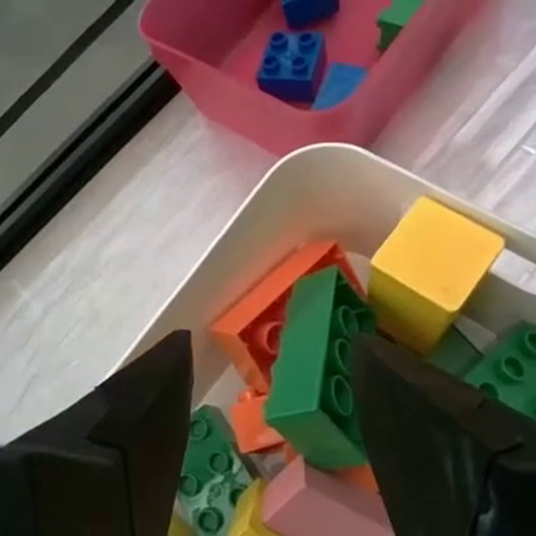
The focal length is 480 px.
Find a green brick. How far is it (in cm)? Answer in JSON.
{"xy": [308, 407], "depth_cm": 14.0}
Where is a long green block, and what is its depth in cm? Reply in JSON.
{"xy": [216, 477], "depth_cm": 20.1}
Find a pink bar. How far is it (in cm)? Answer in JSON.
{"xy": [313, 506], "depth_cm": 15.5}
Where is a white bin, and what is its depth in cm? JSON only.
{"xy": [332, 194], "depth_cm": 19.1}
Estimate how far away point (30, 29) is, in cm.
172.1
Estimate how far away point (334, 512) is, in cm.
15.5
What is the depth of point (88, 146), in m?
0.29
